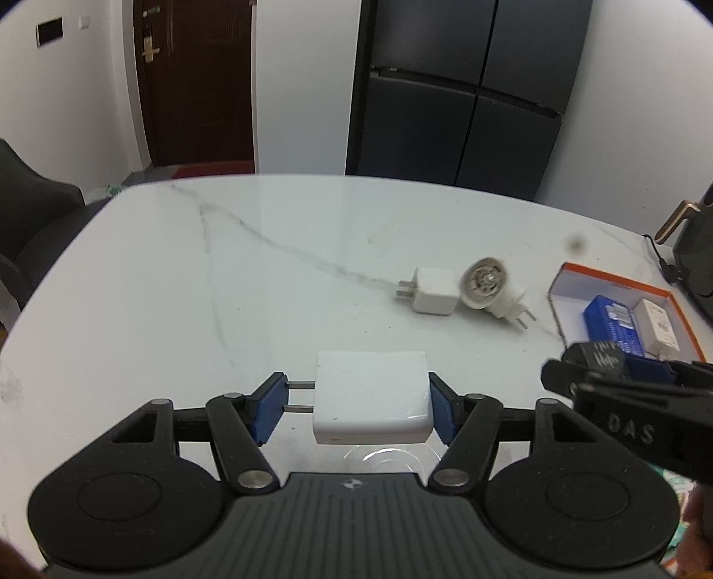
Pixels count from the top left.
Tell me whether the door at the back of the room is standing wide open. No, the door at the back is closed.
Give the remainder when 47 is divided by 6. The remainder is 5.
Tell me the distance between the camera and pixel (436,160). I'd say 48.7 in.
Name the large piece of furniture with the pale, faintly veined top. It is a table.
Tell me how far into the scene the white charger @ (372,401) sits, measured from the camera. 5.0 in.
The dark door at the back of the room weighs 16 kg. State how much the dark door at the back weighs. The dark door weighs 16 kg.
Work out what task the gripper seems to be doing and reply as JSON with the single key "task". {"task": "holding a white plug-in device above the table"}
